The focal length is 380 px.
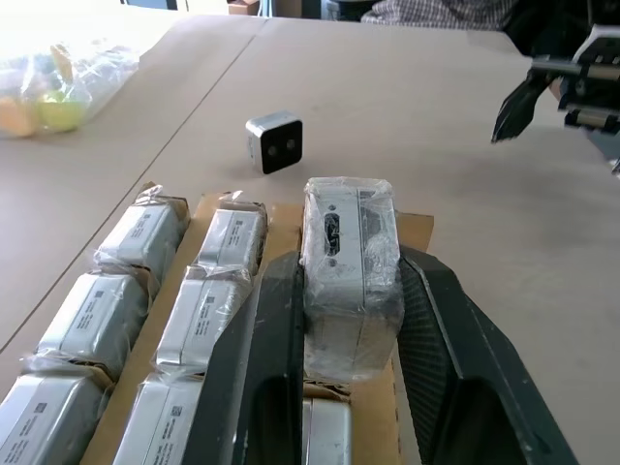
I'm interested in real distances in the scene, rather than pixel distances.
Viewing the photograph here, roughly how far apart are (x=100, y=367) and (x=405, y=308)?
0.380 ft

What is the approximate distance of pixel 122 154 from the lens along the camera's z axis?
0.294 m

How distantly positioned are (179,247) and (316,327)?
0.414ft

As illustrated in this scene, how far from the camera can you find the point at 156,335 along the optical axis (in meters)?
0.152

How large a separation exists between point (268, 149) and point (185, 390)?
0.181 meters

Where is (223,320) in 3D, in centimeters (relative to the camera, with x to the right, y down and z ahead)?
(-3.3, 3.3, 14.4)

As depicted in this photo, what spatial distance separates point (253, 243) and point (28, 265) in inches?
5.29

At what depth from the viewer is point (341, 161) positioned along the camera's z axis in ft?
0.975

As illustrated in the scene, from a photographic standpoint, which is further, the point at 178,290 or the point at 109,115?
the point at 109,115

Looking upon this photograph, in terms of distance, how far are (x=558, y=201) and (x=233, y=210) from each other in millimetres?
229

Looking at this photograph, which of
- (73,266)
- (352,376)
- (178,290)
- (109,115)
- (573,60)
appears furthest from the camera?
(109,115)

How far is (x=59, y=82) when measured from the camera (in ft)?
0.988

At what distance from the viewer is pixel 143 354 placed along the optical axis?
146mm

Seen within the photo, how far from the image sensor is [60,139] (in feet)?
1.001

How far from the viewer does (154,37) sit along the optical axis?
0.453 meters

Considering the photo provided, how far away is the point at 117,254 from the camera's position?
0.168 metres

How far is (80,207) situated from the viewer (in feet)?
0.807

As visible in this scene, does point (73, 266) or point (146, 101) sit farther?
point (146, 101)

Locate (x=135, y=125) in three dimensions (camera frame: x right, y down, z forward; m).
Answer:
(-0.150, -0.094, 0.326)

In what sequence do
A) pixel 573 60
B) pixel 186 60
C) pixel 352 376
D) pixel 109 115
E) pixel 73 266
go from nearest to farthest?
pixel 352 376
pixel 73 266
pixel 573 60
pixel 109 115
pixel 186 60

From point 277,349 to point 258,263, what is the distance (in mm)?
120

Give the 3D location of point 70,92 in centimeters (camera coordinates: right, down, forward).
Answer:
(-19.2, -11.4, 30.1)

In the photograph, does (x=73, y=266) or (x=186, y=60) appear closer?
(x=73, y=266)
